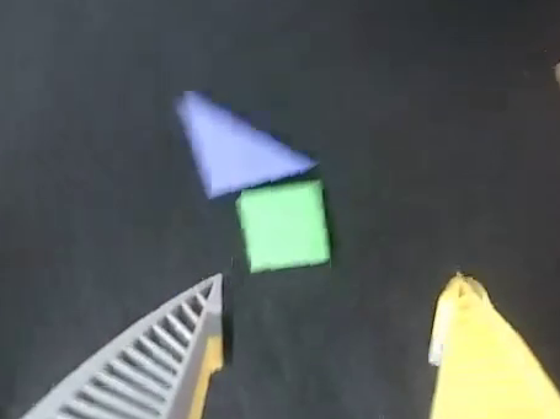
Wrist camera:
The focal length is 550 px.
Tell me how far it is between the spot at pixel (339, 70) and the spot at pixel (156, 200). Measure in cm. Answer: 10.3 cm
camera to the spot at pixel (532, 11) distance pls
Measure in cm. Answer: 22.4 cm
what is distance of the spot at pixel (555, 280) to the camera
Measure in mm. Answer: 237 mm
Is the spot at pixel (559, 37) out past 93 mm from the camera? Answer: yes
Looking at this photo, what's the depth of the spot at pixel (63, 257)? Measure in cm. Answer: 27.5 cm
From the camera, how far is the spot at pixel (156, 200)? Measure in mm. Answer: 262 mm
